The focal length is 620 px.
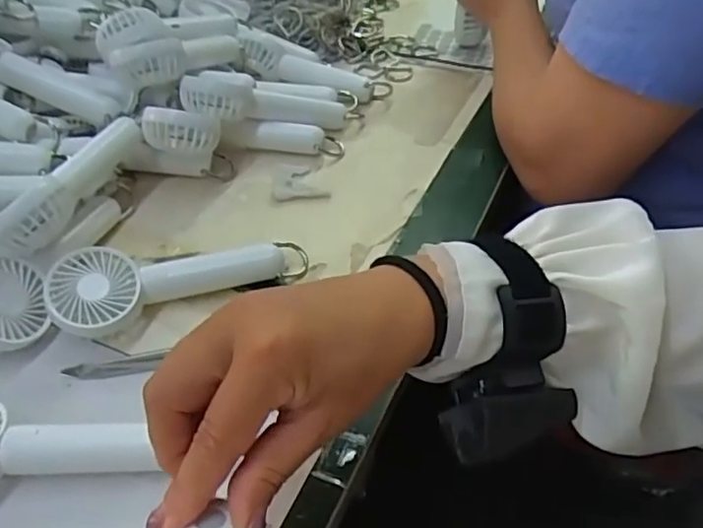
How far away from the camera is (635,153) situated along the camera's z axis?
42.8cm

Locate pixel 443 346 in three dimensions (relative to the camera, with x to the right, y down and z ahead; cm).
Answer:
(4.1, 3.6, 27.6)

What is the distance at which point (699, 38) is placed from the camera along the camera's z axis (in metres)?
0.361

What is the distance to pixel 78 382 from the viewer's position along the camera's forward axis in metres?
0.378

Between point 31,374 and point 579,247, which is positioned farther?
point 31,374

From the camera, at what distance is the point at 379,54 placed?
0.675 m

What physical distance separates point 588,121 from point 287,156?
0.245 metres

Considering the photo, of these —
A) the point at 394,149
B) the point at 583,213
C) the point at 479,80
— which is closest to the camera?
the point at 583,213

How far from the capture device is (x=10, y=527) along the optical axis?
31.2 cm

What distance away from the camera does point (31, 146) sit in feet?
1.491

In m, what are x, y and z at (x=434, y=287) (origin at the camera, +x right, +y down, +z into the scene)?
(0.037, 0.010, 0.277)

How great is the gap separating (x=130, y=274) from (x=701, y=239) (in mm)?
334

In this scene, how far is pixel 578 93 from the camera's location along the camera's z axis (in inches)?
16.49

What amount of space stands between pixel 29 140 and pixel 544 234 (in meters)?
0.379

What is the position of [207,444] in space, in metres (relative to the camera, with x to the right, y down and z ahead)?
(-0.054, 0.067, 0.231)

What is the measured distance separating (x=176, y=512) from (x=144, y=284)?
0.634 ft

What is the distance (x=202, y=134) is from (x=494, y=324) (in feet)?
0.959

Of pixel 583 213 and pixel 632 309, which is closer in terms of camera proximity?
pixel 632 309

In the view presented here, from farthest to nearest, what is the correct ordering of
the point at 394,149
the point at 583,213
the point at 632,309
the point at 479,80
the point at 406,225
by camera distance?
the point at 479,80 → the point at 394,149 → the point at 406,225 → the point at 583,213 → the point at 632,309

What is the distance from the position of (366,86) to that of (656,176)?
272 mm

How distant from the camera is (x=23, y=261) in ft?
1.294

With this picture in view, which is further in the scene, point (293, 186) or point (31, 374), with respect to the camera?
point (293, 186)

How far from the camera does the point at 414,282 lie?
27.7cm
